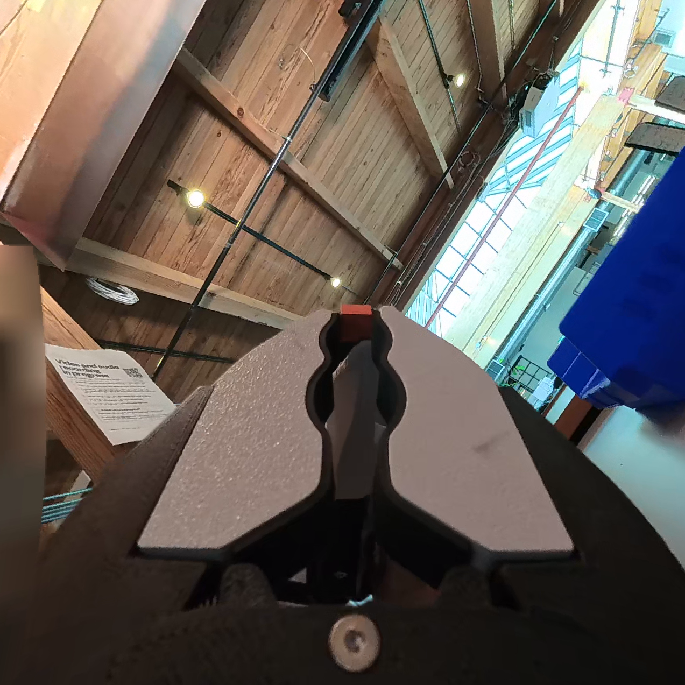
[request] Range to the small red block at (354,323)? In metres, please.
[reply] 0.13 metres
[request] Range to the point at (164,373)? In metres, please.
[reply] 3.93 metres
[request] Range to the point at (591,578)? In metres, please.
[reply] 0.06 metres
